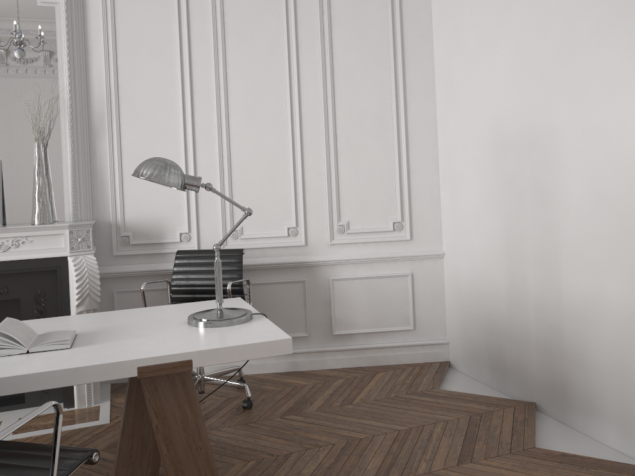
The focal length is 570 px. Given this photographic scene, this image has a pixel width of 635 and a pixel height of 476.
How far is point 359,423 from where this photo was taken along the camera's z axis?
318 cm

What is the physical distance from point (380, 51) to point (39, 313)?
288 centimetres

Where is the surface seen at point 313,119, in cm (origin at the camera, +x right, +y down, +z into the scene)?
(-3, -85, 400)

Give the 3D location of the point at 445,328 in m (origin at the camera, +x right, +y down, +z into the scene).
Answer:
(0.93, 0.65, 4.19)

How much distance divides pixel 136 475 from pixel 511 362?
225 centimetres

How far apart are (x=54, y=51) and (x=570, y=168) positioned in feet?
10.9

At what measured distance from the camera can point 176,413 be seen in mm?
2054

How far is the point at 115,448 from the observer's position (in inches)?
119

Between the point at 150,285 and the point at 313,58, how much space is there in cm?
197

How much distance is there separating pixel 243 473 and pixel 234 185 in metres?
1.97

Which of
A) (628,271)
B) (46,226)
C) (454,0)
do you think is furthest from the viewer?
(454,0)

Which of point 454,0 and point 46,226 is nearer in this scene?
point 46,226

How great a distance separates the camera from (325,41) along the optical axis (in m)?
3.96

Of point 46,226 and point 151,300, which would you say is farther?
point 151,300

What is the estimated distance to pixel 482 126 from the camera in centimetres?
357

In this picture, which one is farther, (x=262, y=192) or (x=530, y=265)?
(x=262, y=192)

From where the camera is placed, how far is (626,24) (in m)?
2.51

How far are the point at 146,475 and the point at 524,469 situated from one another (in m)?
1.62

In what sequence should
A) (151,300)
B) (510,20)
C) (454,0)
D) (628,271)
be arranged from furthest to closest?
(151,300) → (454,0) → (510,20) → (628,271)

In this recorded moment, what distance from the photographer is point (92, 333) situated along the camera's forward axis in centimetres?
229

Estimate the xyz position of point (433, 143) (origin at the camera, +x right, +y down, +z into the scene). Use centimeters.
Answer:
(84, -69, 407)

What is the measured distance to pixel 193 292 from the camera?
12.1ft

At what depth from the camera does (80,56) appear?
12.5 feet
